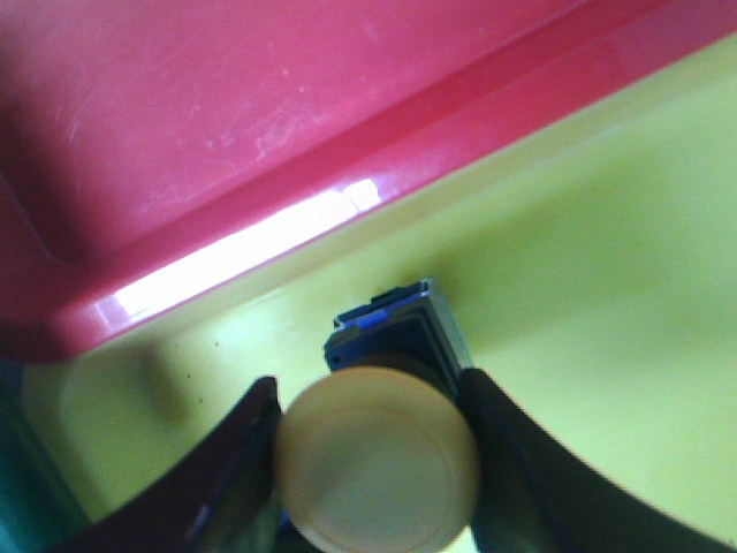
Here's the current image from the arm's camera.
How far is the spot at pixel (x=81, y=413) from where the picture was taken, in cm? approximately 17.2 cm
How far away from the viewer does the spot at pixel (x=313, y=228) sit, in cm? approximately 15.6 cm
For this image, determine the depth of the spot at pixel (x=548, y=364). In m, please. approximately 0.185 m
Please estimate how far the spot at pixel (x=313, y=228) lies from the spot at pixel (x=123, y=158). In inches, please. approximately 3.2 in
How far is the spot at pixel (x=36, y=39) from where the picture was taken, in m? approximately 0.188 m
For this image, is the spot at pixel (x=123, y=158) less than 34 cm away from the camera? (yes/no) yes
